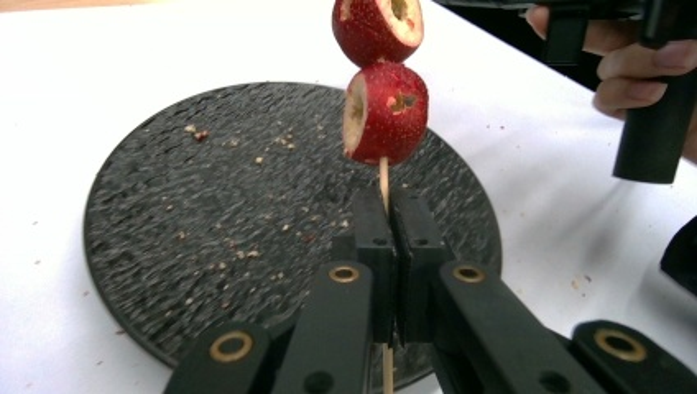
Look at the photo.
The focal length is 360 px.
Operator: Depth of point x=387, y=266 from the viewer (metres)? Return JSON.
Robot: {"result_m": 0.078}
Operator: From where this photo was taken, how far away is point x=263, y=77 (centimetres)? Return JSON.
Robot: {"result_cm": 29.6}
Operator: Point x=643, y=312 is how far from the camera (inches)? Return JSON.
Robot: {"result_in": 8.1}
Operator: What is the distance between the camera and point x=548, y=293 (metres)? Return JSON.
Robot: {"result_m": 0.203}
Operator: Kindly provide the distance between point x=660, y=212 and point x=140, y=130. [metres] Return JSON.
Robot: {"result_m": 0.370}
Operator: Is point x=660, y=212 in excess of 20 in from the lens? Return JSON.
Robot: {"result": false}
